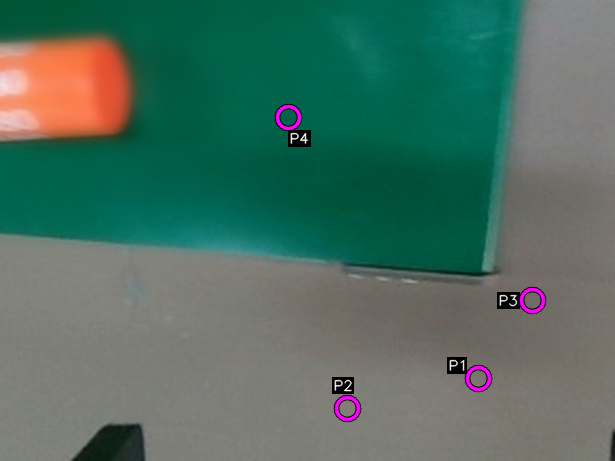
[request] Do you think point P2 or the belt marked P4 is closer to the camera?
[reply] the belt marked P4
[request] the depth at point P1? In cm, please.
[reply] 49.8 centimeters
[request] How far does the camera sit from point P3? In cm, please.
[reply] 47.8 centimeters
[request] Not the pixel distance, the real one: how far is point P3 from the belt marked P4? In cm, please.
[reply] 19.4 centimeters
